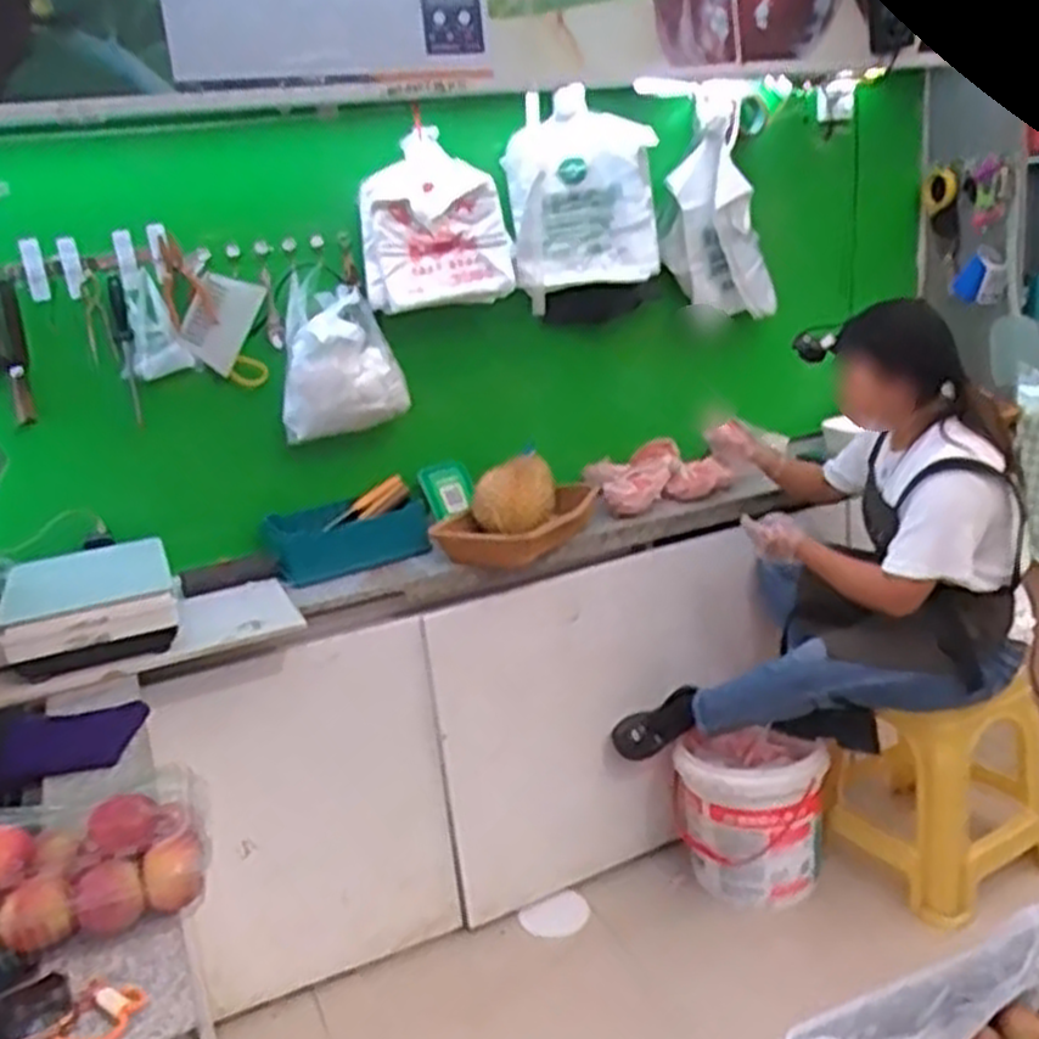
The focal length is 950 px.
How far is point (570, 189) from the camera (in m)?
1.512
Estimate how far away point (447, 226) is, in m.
1.439
